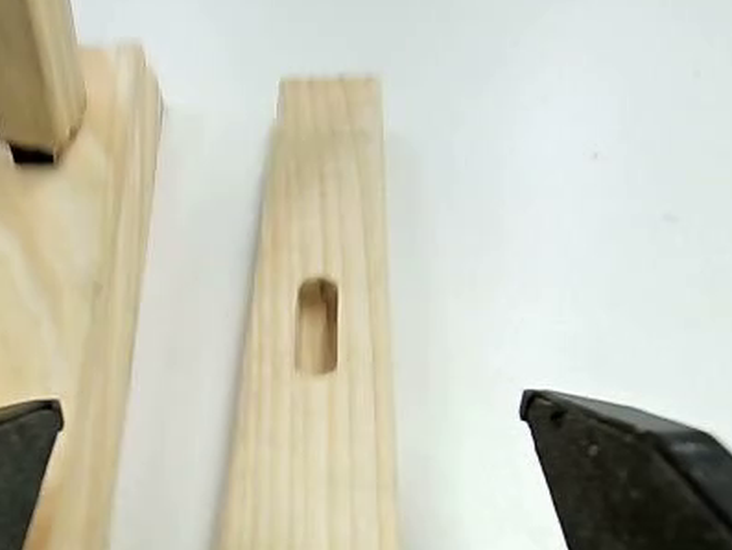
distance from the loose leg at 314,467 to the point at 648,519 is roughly 3in
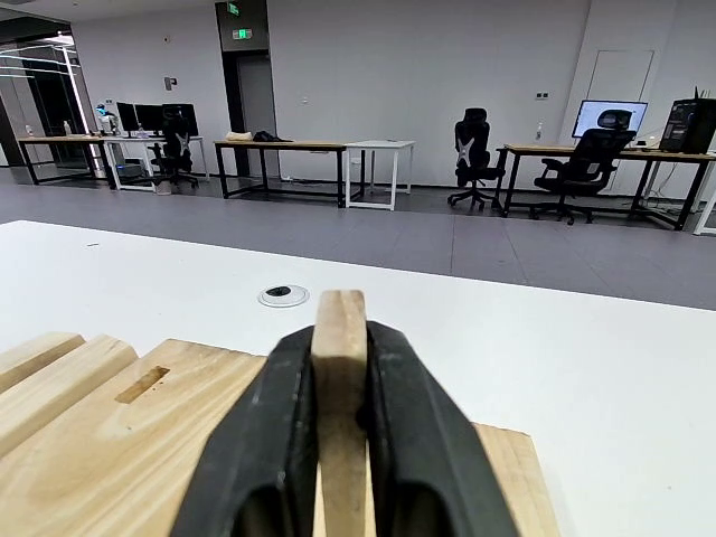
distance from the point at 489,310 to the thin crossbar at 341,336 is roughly 11in
